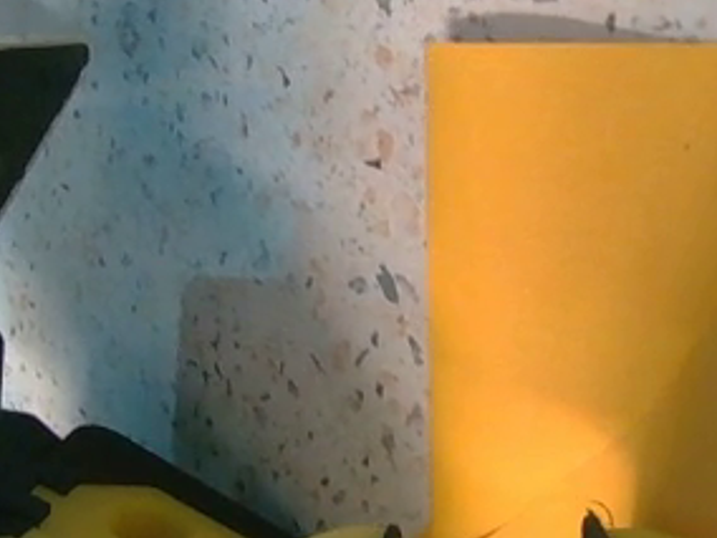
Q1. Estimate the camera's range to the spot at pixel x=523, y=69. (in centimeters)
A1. Approximately 10.7 cm.

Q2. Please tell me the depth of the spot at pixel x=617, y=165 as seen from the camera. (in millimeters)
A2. Approximately 99 mm.

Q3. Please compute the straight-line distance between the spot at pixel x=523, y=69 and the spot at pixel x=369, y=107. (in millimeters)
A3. The distance is about 28 mm.

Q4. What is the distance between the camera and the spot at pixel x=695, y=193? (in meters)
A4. About 0.093 m from the camera.

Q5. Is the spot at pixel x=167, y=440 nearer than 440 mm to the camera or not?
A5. yes

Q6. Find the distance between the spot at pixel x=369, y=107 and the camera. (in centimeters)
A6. The spot at pixel x=369, y=107 sits about 13.0 cm away.

